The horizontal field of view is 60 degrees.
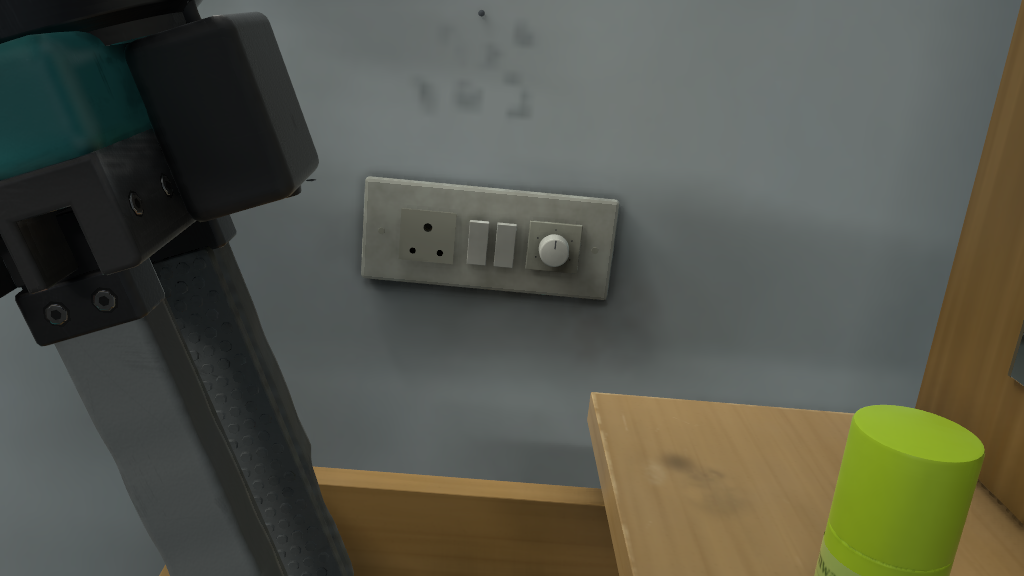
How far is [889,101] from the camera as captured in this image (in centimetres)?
78.0

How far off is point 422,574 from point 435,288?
1.300ft

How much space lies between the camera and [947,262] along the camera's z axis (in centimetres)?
82.6

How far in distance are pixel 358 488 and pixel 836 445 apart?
248mm

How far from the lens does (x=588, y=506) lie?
0.459 meters

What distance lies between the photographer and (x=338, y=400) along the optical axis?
873 mm

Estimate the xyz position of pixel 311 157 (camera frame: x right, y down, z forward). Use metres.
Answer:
(-0.043, -0.028, 0.192)

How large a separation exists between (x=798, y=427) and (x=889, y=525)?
21.0 cm

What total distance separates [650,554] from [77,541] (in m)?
0.781

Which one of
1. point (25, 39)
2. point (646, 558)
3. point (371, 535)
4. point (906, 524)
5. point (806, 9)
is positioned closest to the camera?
point (25, 39)

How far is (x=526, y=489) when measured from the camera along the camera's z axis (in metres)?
0.467

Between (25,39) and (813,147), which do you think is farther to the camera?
(813,147)

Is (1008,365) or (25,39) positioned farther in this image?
(1008,365)

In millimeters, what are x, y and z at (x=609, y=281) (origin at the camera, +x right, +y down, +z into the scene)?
(92, -6, 833)

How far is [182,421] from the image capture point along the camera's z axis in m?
0.173

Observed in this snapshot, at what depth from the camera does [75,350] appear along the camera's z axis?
6.57 inches

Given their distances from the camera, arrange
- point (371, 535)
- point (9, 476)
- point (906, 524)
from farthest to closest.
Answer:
point (9, 476) > point (371, 535) > point (906, 524)

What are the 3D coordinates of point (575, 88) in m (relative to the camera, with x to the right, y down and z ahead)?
(0.056, -0.175, 0.778)

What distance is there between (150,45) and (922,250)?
798mm

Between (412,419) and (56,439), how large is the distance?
0.358 meters

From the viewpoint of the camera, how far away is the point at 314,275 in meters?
0.832

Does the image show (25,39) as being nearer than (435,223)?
Yes

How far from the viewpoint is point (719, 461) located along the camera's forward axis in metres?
0.432
